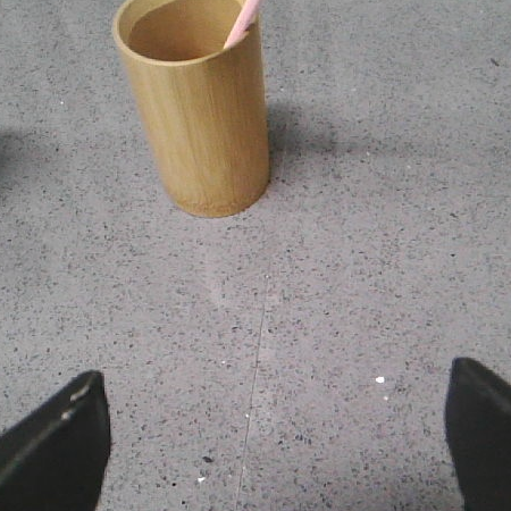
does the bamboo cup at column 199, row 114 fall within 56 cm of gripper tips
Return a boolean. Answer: true
